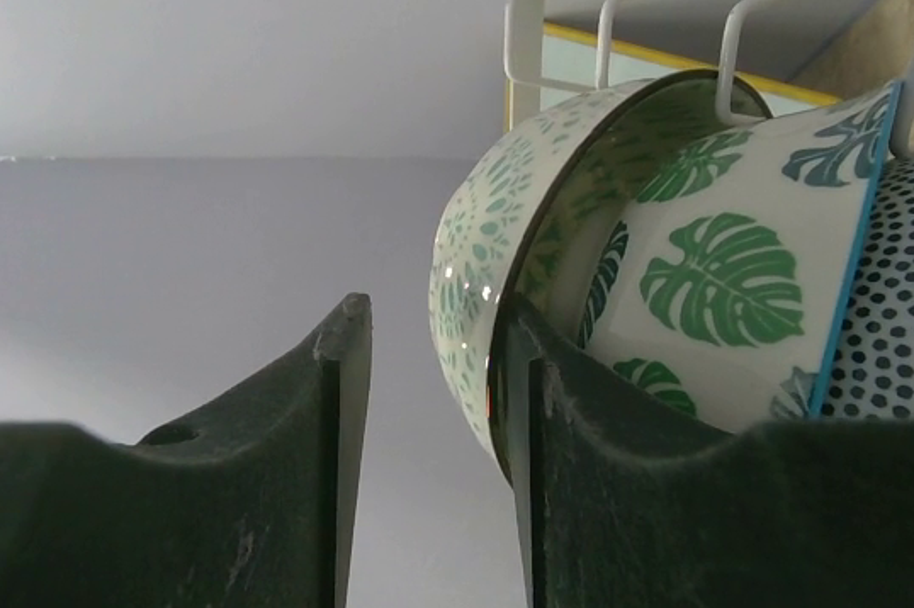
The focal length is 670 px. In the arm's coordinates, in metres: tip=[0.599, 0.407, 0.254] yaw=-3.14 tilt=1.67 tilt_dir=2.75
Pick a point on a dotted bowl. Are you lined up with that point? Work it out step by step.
Dotted bowl: at (901, 367)
Going straight down, the gripper lands at: (448, 308)
Offset right in the picture ≈ -0.051 m (as if seen from straight overhead; perspective puts the point's pixel right of the landing spot)
Offset up in the picture ≈ -0.030 m
Picture right, in the arm's axes = (cos(yaw), sin(yaw)) = (cos(-3.14), sin(-3.14)) = (-1.000, -0.002)
Picture up, in the arm's axes = (-sin(yaw), cos(yaw)) = (0.002, -1.000)
Move = offset right * picture right + offset up * picture up = -0.051 * (-1.000, -0.002) + (-0.030) * (0.002, -1.000) = (0.051, 0.030) m
Target = tip + move = (0.599, 0.407) + (0.051, 0.030) = (0.650, 0.437) m
Length of the move = sqrt(0.051^2 + 0.030^2) = 0.059 m
Lined up (within 0.02 m)? 0.059 >= 0.02, so no
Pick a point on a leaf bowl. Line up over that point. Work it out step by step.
Leaf bowl: at (717, 296)
Going straight down, the gripper lands at: (448, 308)
Offset right in the picture ≈ -0.031 m (as if seen from straight overhead; perspective puts the point's pixel right of the landing spot)
Offset up in the picture ≈ -0.026 m
Picture right, in the arm's axes = (cos(yaw), sin(yaw)) = (cos(-3.14), sin(-3.14)) = (-1.000, -0.002)
Picture up, in the arm's axes = (-sin(yaw), cos(yaw)) = (0.002, -1.000)
Move = offset right * picture right + offset up * picture up = -0.031 * (-1.000, -0.002) + (-0.026) * (0.002, -1.000) = (0.031, 0.026) m
Target = tip + move = (0.599, 0.407) + (0.031, 0.026) = (0.630, 0.433) m
Length of the move = sqrt(0.031^2 + 0.026^2) = 0.040 m
Lined up already (within 0.02 m)? 0.040 >= 0.02, so no
